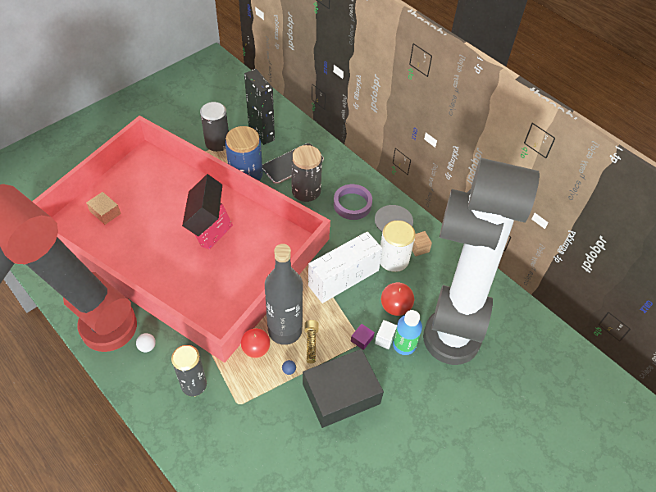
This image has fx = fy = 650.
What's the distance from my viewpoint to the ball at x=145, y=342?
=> Somewhere near 137 cm.
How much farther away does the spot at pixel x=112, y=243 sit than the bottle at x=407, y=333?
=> Roughly 21 cm.
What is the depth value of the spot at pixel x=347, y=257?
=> Maybe 145 cm.
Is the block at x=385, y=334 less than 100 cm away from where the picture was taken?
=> No.
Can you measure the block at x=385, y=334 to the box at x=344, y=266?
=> ~17 cm
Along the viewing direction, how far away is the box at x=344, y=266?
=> Around 143 cm.
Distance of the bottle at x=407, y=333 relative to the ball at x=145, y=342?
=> roughly 55 cm
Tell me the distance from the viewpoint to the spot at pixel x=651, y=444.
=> It's roughly 132 cm from the lens.
